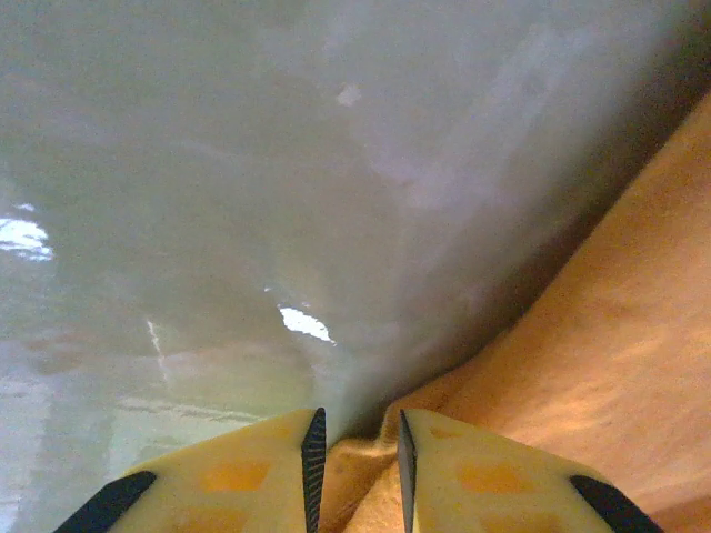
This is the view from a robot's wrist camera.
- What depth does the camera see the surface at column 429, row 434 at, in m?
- Approximately 0.08 meters
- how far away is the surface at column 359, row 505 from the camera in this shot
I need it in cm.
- Approximately 12 centimeters
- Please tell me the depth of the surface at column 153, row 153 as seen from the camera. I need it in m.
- Approximately 0.06 meters
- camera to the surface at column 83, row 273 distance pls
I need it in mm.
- Approximately 62 millimeters
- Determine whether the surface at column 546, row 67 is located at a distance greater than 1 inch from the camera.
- Yes
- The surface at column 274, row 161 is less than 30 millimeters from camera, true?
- No
